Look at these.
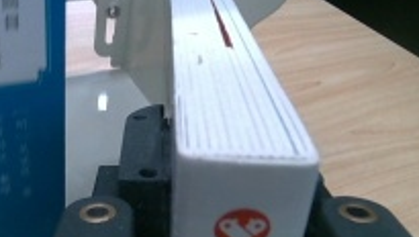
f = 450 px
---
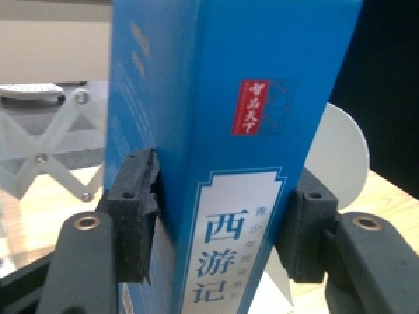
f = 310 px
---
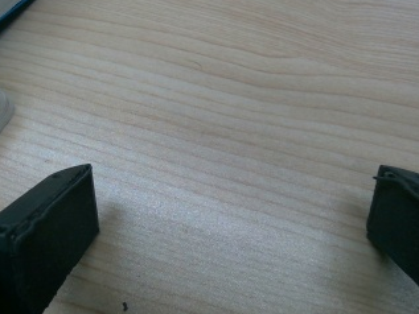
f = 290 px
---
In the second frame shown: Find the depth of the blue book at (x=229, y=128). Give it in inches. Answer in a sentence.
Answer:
Along the camera's viewing axis, the blue book at (x=229, y=128) is 2.6 inches out.
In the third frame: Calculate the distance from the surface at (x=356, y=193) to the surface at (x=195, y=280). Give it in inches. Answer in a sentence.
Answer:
The direct distance between the surface at (x=356, y=193) and the surface at (x=195, y=280) works out to 2.5 inches.
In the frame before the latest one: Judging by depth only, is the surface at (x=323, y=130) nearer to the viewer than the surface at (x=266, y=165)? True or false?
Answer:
false
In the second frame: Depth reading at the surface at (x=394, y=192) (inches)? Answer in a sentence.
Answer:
The picture puts the surface at (x=394, y=192) at a depth of 18.2 inches.
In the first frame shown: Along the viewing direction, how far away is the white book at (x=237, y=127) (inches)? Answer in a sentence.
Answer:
The z-distance from the camera to the white book at (x=237, y=127) is 2.7 inches.
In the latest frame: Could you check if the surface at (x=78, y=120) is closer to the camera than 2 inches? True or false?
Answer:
false
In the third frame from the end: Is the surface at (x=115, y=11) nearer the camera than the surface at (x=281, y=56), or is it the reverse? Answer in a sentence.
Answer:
Between the surface at (x=115, y=11) and the surface at (x=281, y=56), the lens is nearest to the surface at (x=115, y=11).
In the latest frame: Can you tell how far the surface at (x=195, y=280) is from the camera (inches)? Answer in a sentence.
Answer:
The surface at (x=195, y=280) appears at a camera distance of 3.5 inches.
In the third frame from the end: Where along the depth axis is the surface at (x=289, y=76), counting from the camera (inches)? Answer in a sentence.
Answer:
The camera sees the surface at (x=289, y=76) at a depth of 14.7 inches.
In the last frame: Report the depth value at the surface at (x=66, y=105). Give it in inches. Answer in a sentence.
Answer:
The range from the camera to the surface at (x=66, y=105) is 4.7 inches.
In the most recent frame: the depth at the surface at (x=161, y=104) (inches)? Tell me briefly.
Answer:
The surface at (x=161, y=104) sits 4.7 inches from the camera.
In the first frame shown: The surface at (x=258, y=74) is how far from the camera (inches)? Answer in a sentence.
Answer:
The range from the camera to the surface at (x=258, y=74) is 3.3 inches.
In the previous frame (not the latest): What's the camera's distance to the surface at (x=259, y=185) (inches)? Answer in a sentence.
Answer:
In camera coordinates, the surface at (x=259, y=185) has a depth of 3.0 inches.
